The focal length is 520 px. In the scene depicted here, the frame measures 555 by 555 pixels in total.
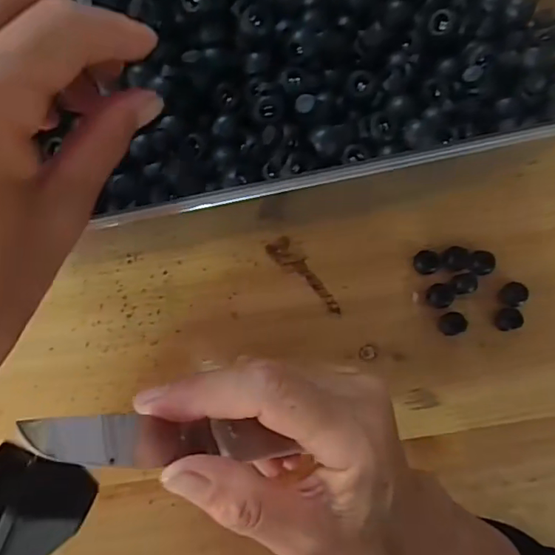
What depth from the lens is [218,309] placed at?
342 mm

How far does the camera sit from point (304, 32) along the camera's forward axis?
0.798 feet

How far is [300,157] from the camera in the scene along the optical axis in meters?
0.227

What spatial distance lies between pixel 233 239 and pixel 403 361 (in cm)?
13.6

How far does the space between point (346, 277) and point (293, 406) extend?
0.588ft

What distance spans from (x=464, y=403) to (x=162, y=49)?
269mm

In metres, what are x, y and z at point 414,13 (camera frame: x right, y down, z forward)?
(0.071, -0.136, 0.277)

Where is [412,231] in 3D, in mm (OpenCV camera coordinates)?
(89, -30, 349)

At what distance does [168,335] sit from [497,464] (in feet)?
0.734

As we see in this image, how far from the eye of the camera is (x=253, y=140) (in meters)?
0.239

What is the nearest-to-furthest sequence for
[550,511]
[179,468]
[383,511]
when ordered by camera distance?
1. [179,468]
2. [383,511]
3. [550,511]

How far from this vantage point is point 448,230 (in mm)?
348

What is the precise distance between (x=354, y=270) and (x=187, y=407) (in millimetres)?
193

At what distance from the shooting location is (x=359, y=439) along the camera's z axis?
182 millimetres

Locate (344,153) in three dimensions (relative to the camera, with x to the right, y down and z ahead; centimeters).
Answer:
(2.9, -5.5, 23.5)

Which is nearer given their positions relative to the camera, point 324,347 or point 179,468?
point 179,468

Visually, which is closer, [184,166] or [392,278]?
[184,166]

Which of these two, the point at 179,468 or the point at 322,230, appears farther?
the point at 322,230

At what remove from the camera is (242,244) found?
0.346 metres

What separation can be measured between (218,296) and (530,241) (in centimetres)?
20.8

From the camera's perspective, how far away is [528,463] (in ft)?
1.087

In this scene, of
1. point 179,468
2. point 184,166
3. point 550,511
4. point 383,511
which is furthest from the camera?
point 550,511

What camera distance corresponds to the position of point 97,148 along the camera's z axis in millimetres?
173
